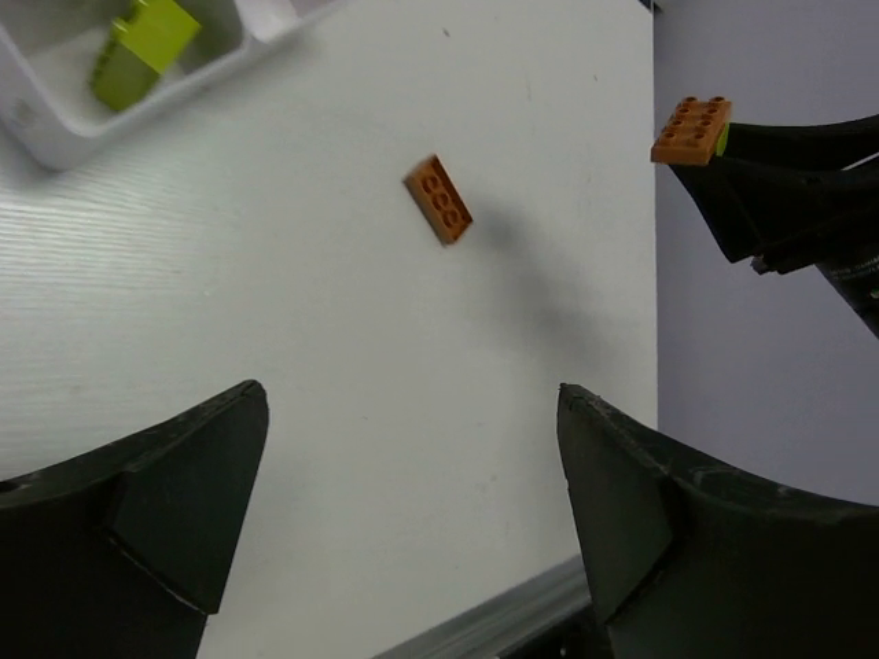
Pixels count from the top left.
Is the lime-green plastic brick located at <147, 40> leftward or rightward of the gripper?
left
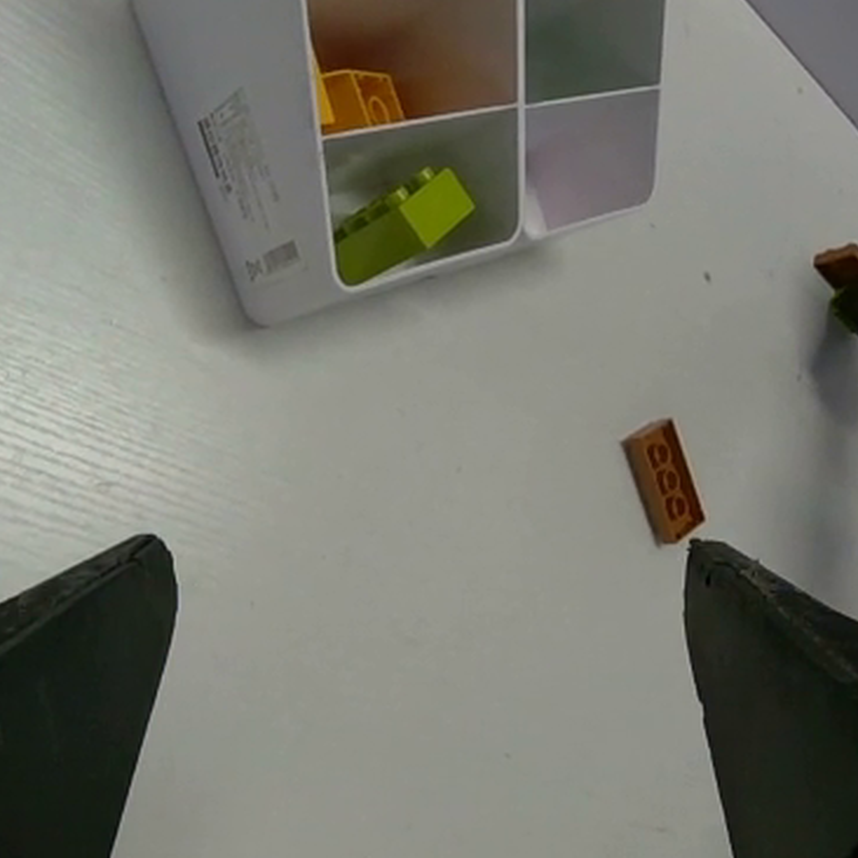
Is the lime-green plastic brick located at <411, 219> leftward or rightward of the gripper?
left
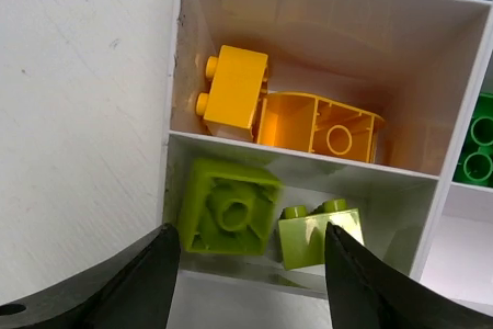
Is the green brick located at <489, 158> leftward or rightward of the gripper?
right
